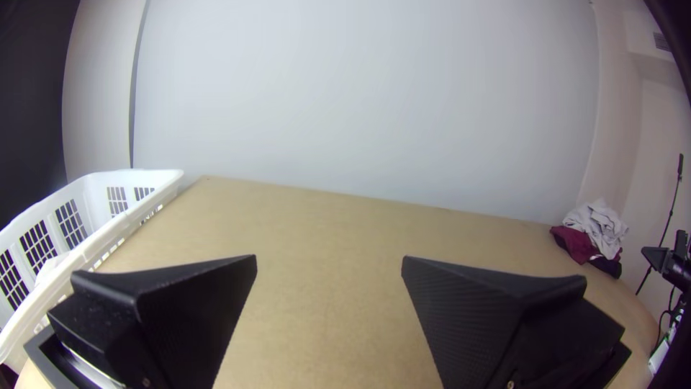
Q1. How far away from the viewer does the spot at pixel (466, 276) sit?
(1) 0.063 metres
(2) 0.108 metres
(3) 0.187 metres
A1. (1) 0.063 metres

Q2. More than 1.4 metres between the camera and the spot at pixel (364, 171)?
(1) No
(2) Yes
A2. (1) No

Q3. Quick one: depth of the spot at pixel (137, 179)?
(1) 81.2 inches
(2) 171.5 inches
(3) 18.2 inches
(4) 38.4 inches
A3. (3) 18.2 inches

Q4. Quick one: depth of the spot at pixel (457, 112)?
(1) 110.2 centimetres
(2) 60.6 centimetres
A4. (2) 60.6 centimetres

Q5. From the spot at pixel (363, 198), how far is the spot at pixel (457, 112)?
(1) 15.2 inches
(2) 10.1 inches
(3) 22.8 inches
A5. (1) 15.2 inches

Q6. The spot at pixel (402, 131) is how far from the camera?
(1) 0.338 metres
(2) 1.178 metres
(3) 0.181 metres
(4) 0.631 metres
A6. (4) 0.631 metres

